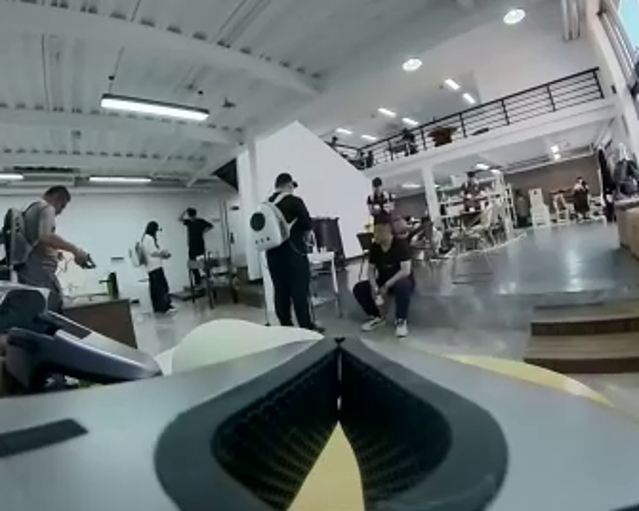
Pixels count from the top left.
Looking through the camera, pixel (210, 18) is about 1.77 m away.
The range from the camera to pixel (380, 67) is 2.39 m.
Along the camera's viewing axis, pixel (599, 267) is 1.93 m out.
Measured from the camera, the closer of pixel (395, 2) and pixel (185, 69) is pixel (395, 2).
Pixel (260, 191) lies at roughly 4.08 m from the camera.
